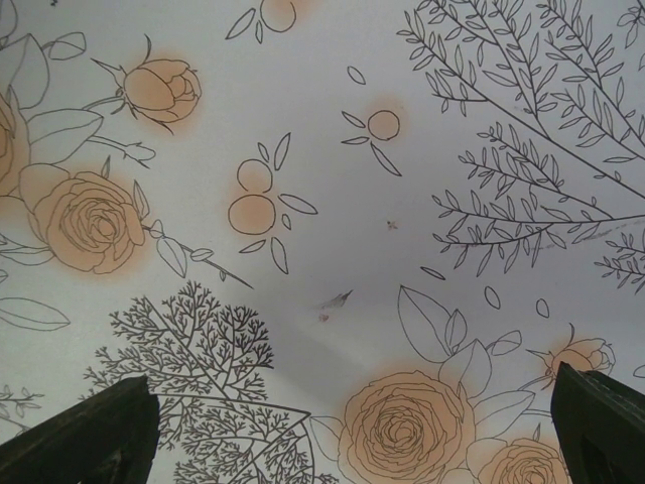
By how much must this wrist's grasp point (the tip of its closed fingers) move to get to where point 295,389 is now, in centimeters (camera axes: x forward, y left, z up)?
(3.0, 1.7, -0.8)

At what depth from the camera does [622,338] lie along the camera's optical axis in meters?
0.12

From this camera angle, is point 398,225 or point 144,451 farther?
point 398,225

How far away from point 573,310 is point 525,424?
37mm

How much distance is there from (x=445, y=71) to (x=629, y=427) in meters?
0.09

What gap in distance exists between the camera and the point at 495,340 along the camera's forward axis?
12.2 centimetres

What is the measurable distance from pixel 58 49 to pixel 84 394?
0.09m

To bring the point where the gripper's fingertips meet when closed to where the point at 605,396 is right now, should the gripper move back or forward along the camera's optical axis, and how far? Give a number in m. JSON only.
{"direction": "back", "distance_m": 0.017}

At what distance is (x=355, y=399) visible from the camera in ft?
0.41

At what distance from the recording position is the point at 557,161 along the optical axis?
0.376 ft

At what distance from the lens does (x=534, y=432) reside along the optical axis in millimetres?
125

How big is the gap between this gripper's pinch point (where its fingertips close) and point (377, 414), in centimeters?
3.6

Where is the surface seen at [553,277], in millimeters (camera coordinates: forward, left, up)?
(119, -67, -10)

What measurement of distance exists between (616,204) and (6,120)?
0.541 feet

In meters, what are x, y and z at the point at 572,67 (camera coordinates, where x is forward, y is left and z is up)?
(0.111, -0.068, 0.047)

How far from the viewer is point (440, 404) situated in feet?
0.41

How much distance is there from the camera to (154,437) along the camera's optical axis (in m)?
0.10

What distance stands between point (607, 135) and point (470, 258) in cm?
5.1

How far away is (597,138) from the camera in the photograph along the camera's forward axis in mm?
114

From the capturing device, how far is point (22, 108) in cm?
11.6

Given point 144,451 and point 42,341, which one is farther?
point 42,341

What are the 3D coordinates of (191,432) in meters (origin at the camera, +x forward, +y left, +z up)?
(0.127, 0.037, -0.055)

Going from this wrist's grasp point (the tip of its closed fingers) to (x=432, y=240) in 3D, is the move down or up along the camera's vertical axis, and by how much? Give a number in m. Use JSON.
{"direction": "up", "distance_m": 0.035}
